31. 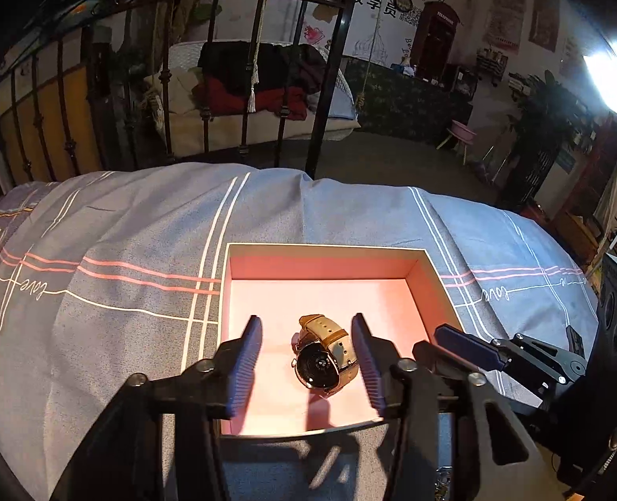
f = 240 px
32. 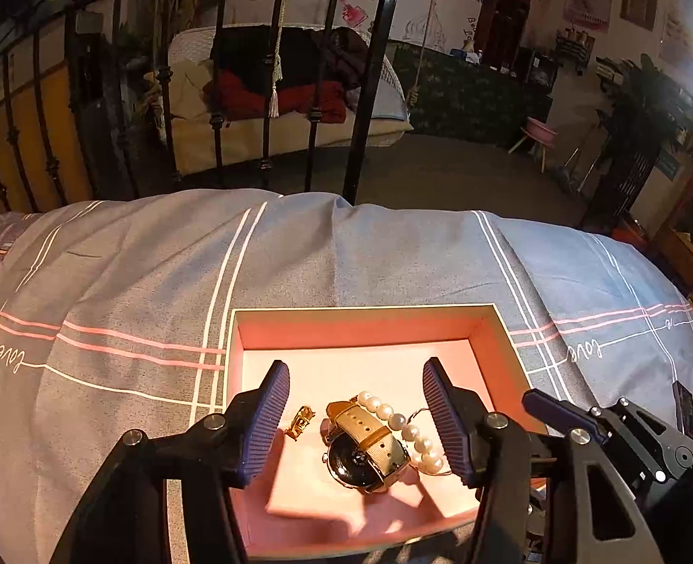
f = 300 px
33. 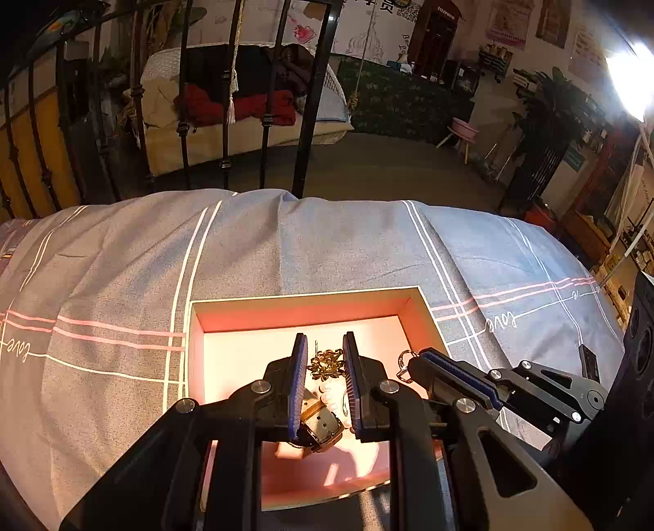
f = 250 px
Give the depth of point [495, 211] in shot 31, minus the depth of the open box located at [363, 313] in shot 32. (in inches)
9.9 inches
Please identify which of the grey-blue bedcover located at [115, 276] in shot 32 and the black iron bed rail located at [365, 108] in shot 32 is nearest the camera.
The grey-blue bedcover
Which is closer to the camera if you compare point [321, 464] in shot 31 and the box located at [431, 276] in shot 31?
Point [321, 464] in shot 31
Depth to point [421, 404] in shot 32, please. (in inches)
~8.0 inches
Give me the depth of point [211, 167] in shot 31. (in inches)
~13.1 inches
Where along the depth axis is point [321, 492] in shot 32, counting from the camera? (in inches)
~6.0 inches
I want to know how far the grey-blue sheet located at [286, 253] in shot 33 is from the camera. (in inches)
~10.5 inches
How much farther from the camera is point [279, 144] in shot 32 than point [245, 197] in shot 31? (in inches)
29.2 inches
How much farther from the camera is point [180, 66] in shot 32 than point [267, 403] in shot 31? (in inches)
28.9 inches
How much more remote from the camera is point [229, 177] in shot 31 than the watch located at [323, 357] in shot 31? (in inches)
~6.4 inches
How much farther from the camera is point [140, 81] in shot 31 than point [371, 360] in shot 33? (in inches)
43.0 inches
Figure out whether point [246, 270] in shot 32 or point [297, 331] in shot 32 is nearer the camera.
Point [297, 331] in shot 32
